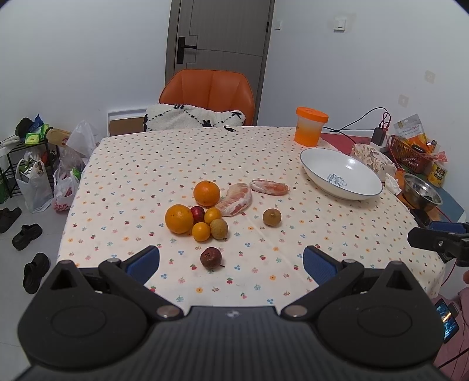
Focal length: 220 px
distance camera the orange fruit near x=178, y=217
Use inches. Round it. roughly 11 inches
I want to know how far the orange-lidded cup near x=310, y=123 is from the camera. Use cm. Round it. roughly 59 centimeters
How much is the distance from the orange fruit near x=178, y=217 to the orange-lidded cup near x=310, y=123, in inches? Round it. roughly 19 inches
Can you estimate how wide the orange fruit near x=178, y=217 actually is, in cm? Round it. roughly 4 centimeters
